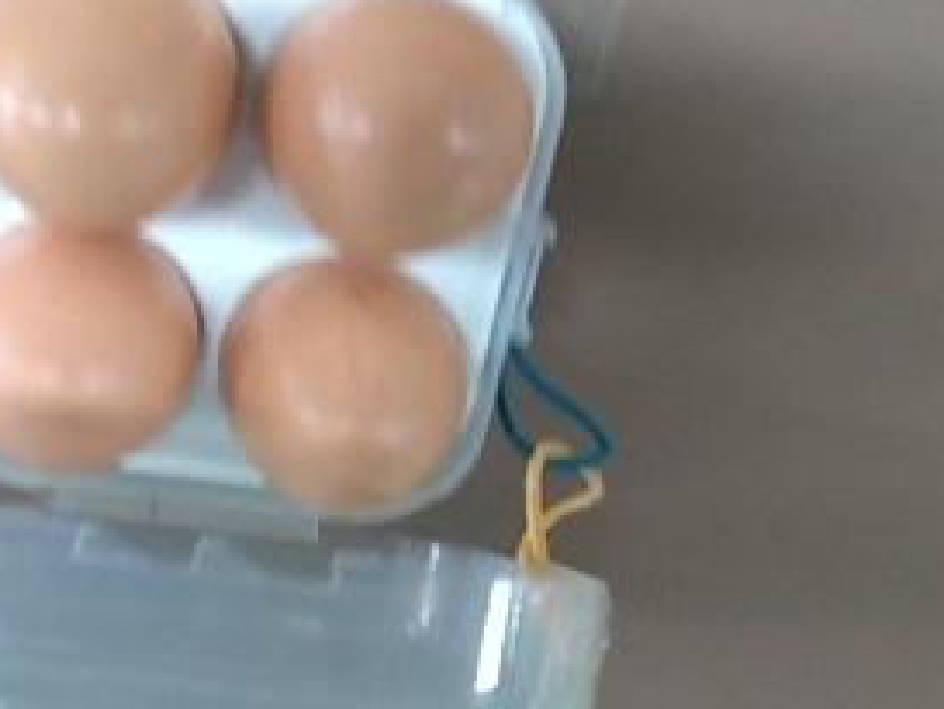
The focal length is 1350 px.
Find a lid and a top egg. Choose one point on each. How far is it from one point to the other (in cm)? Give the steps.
Lid: pixel (357, 672), depth ≈ 24.4 cm
Top egg: pixel (395, 98), depth ≈ 19.9 cm
Gap across the image ≈ 9.5 cm
Depth gap = 24.4 - 19.9 = 4.5 cm
Distance = √(gap across the image² + depth gap²) = √(9.5² + 4.5²) = 10.5 cm
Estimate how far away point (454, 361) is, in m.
0.229
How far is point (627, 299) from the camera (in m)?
0.269
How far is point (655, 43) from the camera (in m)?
0.248
